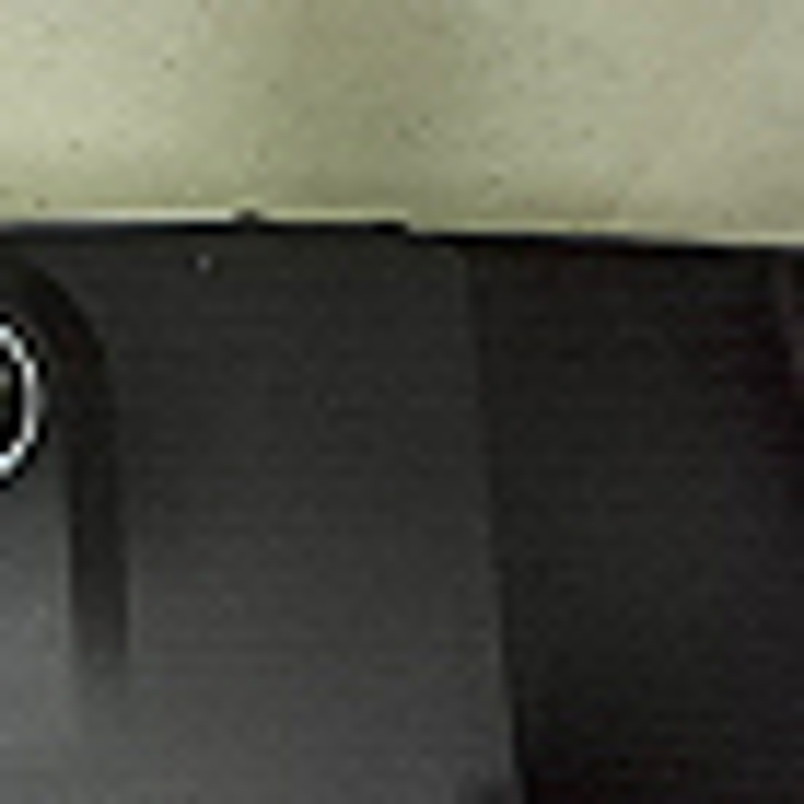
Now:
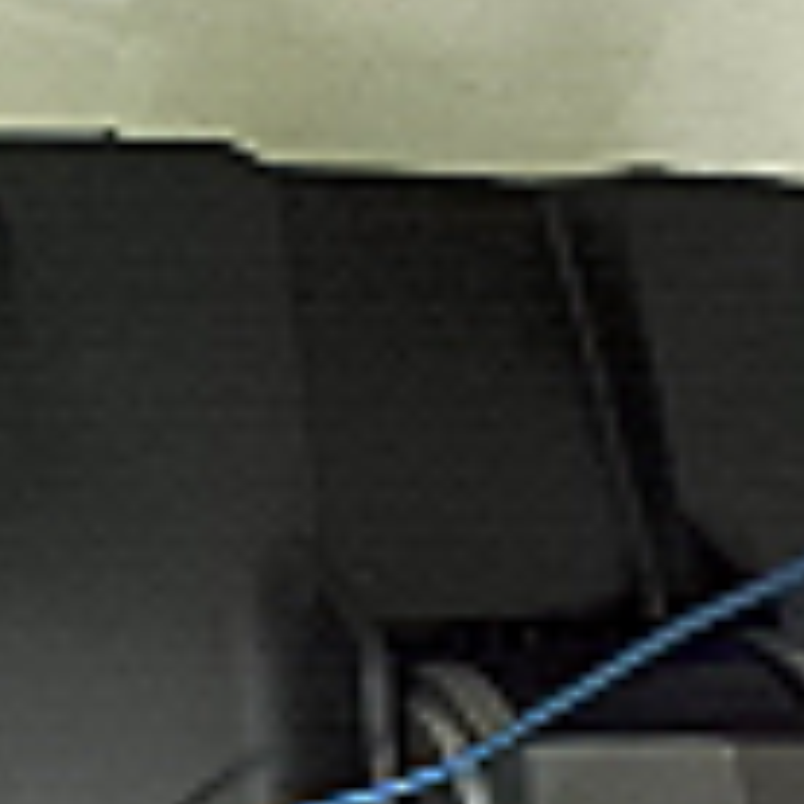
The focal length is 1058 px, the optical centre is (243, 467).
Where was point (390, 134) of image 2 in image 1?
[518, 124]
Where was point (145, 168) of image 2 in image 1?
[294, 258]
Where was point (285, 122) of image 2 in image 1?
[396, 109]
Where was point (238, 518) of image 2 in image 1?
[416, 775]
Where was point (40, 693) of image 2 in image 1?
out of view
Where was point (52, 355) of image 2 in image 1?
[165, 543]
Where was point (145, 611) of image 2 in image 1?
out of view
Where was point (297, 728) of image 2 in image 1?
out of view
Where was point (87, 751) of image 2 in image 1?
out of view
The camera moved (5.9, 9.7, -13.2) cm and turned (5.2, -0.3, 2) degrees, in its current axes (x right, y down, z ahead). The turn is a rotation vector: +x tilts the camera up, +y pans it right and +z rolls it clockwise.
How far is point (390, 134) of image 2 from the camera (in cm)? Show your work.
Same point in image 1: (518, 124)
Lens distortion: small
Without the rotation = (518, 124) rotated by (-5.2, 0.3, -2) degrees = (507, 218)
Disparity in x = 507 - 390 = 117 px
Pixels from centre = 507 - 243 = 264 px
Depth = (focal length × move right - pixels from centre × move ahead) / disparity = (1058 × 5.9 - 264 × (-13.2)) / 117 = (6242.2 - (-3484.8)) / 117 = 9727 / 117 = 83.1 cm
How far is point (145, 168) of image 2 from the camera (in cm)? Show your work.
Same point in image 1: (294, 258)
Lens distortion: small
Without the rotation = (294, 258) rotated by (-5.2, 0.3, -2) degrees = (293, 355)
Disparity in y = 355 - 168 = 187 px
Pixels from centre = 355 - 467 = -112 px
Depth = (focal length × move down - pixels from centre × move ahead) / disparity = (1058 × 9.7 - (-112) × (-13.2)) / 187 = (10262.6 - 1478.4) / 187 = 8784.2 / 187 = 47.0 cm
